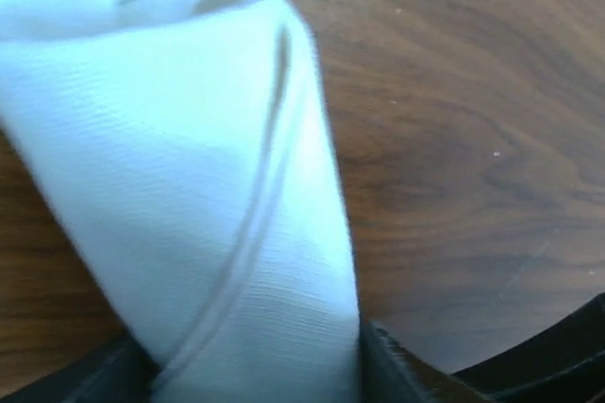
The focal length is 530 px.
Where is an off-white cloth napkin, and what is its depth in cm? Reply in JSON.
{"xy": [144, 69], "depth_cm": 9.8}
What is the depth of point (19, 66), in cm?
9.3
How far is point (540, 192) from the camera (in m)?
0.212
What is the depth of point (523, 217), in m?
0.214
